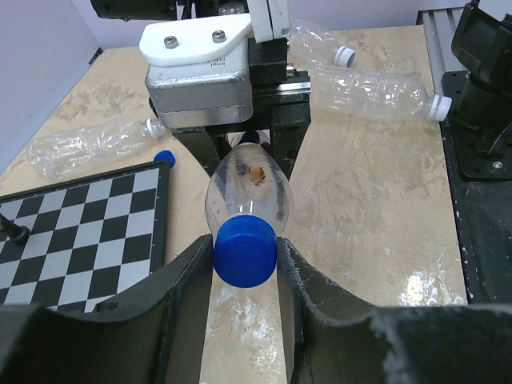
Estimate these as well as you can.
If both were identical tools, which would look larger to this wrist camera, the round blue plastic screw cap @ [164, 155] or the bottle @ [250, 199]? the bottle
Which of the bottle @ [250, 199] or the round blue plastic screw cap @ [164, 155] could the wrist camera touch with a longer straight move? the round blue plastic screw cap
If the robot pushed the bottle @ [250, 199] sideways toward the round blue plastic screw cap @ [164, 155], would it push to the right or left, as seen by the camera? left
If the arm slides the round blue plastic screw cap @ [164, 155] to the left in the image, does that move it away from or toward the bottle @ [250, 199]? away from
